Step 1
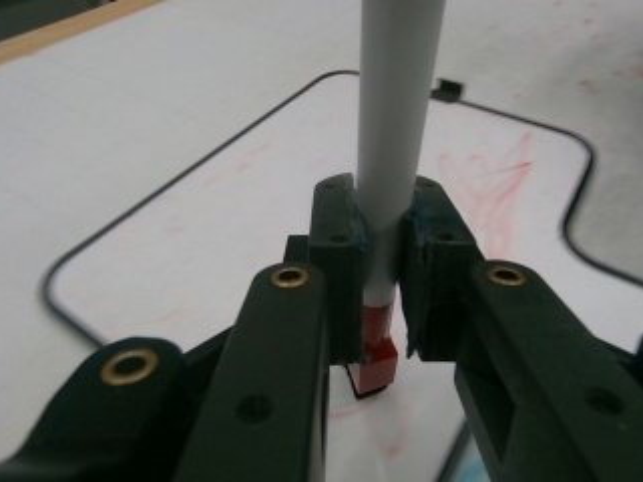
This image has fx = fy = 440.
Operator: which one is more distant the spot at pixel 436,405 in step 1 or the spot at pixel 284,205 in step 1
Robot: spot at pixel 284,205 in step 1
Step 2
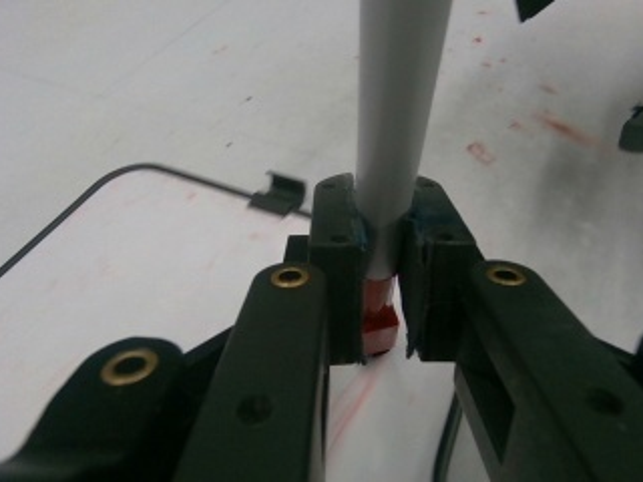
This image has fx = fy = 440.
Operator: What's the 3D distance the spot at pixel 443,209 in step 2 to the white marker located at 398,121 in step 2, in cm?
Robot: 2.6
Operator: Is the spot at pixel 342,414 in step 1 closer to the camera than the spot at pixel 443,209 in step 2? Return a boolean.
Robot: False
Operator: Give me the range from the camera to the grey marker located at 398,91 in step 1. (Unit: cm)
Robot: 7.3
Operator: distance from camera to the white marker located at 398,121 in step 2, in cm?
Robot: 7.4
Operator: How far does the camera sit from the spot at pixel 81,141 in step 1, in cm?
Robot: 24.1
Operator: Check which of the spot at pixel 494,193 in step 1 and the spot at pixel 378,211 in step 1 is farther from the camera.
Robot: spot at pixel 494,193 in step 1
